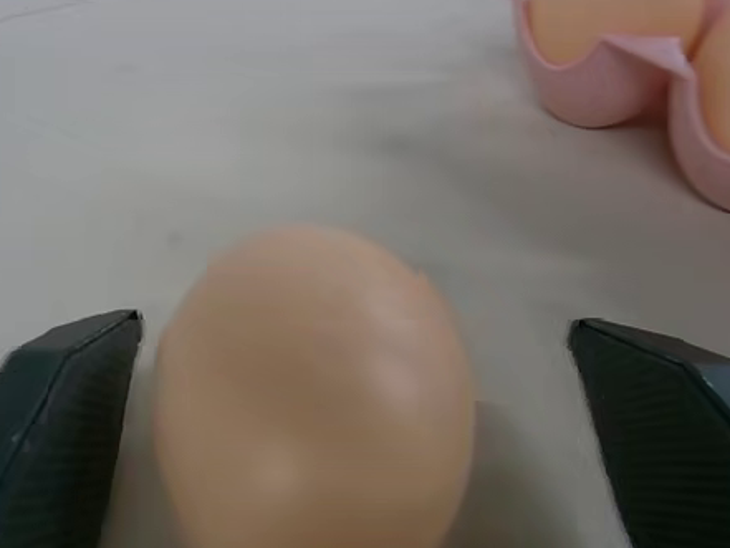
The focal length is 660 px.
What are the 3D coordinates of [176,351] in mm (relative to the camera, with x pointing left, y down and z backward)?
(25, 10, -83)

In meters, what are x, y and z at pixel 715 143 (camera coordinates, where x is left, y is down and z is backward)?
(-0.079, -0.029, -0.153)

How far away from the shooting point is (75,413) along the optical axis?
69 mm

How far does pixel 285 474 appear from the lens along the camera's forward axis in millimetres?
68

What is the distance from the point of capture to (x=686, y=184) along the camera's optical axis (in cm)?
17.7

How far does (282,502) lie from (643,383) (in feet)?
0.153

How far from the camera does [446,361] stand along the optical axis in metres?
0.083

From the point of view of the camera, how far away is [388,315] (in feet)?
0.269

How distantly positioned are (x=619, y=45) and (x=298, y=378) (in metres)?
0.123

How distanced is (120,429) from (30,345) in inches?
0.67

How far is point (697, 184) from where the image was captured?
0.532 ft

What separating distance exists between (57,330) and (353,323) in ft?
0.125

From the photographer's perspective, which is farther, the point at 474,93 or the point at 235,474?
the point at 474,93

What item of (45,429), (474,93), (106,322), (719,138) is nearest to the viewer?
(45,429)

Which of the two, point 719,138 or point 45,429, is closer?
point 45,429

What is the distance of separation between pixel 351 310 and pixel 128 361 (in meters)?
0.032

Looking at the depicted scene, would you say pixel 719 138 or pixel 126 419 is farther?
pixel 719 138

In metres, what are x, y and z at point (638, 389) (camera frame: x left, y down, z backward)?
(-0.034, 0.015, -0.083)

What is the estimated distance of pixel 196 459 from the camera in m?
0.073

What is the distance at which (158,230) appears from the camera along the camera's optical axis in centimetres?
13.7

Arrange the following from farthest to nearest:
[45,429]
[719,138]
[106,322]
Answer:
[719,138] > [106,322] > [45,429]

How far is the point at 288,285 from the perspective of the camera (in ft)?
0.270
